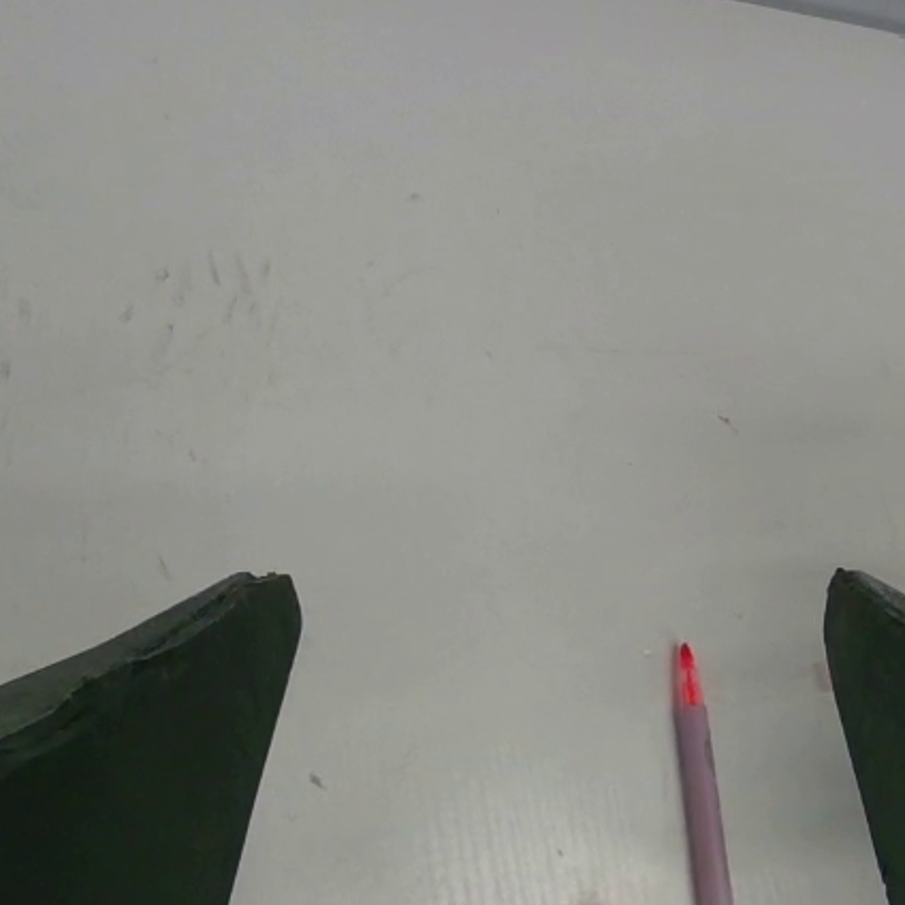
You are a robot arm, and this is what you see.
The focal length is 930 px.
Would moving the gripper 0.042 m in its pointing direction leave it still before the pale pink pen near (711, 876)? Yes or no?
no
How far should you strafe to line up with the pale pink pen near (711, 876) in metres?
0.056 m to the right
